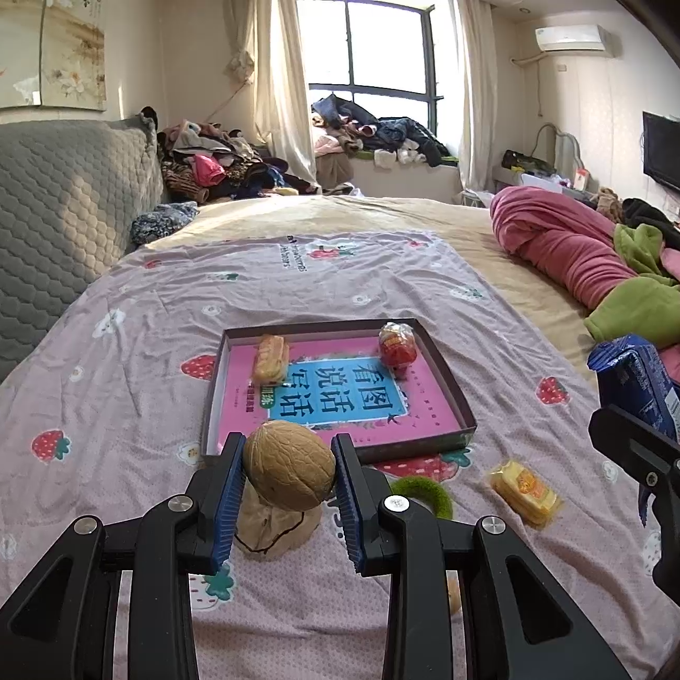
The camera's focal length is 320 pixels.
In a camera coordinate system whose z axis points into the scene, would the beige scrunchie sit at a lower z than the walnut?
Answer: No.
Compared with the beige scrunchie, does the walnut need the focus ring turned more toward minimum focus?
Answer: Yes.
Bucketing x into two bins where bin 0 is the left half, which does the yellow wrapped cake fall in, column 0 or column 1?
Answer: Column 1.
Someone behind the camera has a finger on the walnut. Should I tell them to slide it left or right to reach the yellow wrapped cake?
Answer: Right.
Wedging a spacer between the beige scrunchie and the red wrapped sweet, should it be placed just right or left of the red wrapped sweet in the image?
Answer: Left.
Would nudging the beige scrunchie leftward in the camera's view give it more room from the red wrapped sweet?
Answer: Yes.
